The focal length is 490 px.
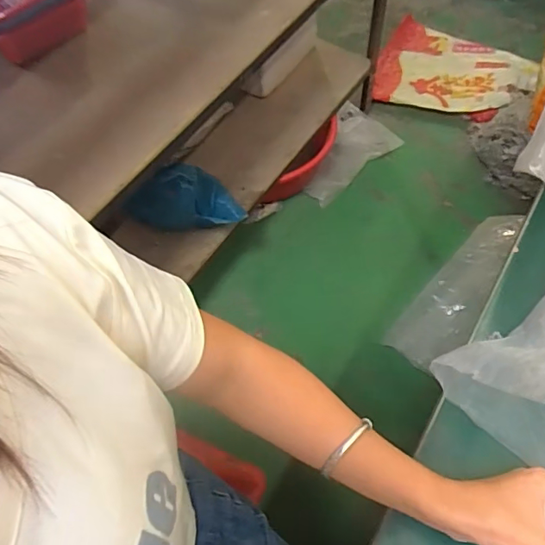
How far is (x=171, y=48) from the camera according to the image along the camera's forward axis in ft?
3.291

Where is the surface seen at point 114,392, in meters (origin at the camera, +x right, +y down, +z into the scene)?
(-0.088, 0.067, 0.271)

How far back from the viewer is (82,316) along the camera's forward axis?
0.846ft

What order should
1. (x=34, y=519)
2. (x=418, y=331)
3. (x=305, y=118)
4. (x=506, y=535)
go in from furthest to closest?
(x=305, y=118) > (x=418, y=331) > (x=506, y=535) > (x=34, y=519)

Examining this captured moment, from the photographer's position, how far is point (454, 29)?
182.3 cm

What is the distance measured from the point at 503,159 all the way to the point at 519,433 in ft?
3.823

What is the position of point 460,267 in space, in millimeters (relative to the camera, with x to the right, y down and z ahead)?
(470, -12, 1219)

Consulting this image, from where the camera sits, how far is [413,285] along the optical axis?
1.286m

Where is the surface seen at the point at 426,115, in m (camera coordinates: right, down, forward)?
(0.508, -0.519, 1.606)

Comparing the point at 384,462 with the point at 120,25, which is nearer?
the point at 384,462

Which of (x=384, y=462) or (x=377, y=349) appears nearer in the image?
(x=384, y=462)

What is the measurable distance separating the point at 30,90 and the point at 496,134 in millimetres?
1235

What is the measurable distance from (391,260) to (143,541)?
1.157 meters

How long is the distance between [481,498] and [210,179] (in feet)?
2.983

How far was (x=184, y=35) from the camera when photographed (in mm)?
1024

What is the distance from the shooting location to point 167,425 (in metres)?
0.328

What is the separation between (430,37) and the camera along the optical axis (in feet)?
5.863

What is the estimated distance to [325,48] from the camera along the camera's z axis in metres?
1.493

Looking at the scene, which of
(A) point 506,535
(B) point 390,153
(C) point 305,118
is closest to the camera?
(A) point 506,535

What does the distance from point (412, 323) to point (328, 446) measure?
872mm

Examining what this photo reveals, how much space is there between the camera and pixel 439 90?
5.350 feet

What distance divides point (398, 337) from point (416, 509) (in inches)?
34.62

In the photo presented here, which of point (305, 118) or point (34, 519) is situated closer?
point (34, 519)
